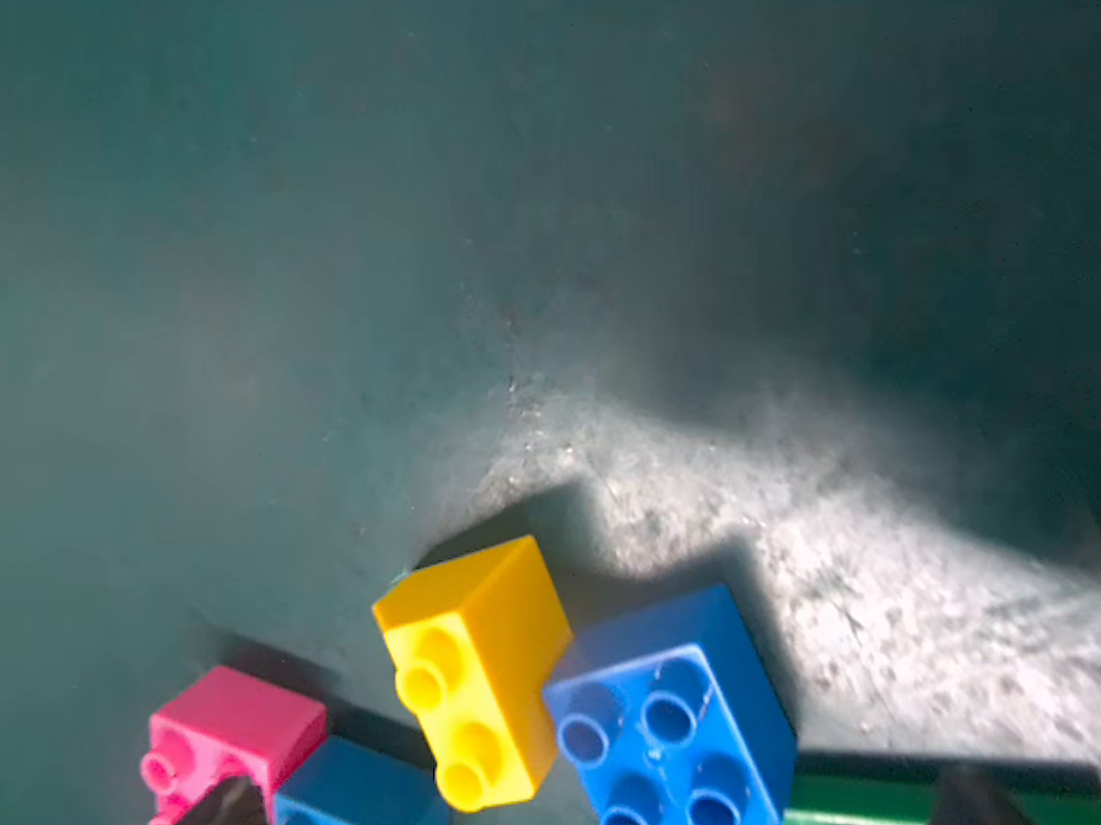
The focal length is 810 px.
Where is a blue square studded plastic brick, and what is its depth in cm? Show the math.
Location: (663, 704)
Edges: (576, 769), (777, 696)
Span in the image = √((777 - 576)² + (769 - 696)²) = 214 px
Physical span ≈ 3.6 cm
Distance = focal length · physical span / span in the image = 810 · 3.6 / 214 = 13.6 cm
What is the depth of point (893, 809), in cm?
13.5
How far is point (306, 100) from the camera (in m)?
0.155
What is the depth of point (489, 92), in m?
0.141
